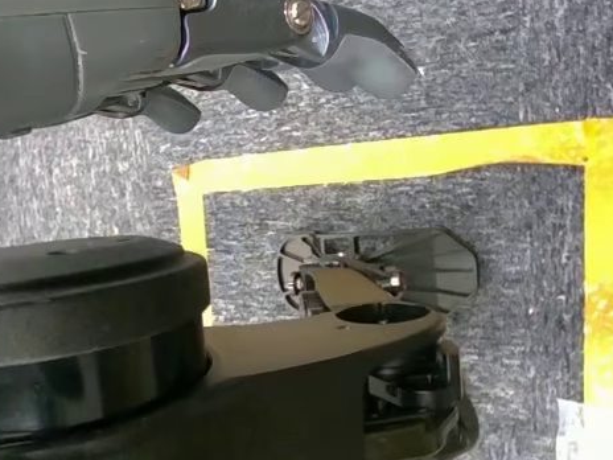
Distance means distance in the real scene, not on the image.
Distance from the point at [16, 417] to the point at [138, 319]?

About 1.6 inches apart.

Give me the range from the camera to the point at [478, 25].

About 24.1 inches from the camera.

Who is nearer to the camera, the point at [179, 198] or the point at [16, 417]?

The point at [16, 417] is the nearer one.

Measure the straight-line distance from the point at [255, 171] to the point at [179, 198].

It comes to 5.6 inches.

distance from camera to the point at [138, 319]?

The depth is 6.2 inches.

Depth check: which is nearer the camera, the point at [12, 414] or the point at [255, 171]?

The point at [12, 414] is closest.

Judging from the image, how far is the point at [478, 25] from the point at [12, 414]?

They're about 23.5 inches apart.

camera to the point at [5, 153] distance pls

Roughly 39.2 inches from the viewpoint.

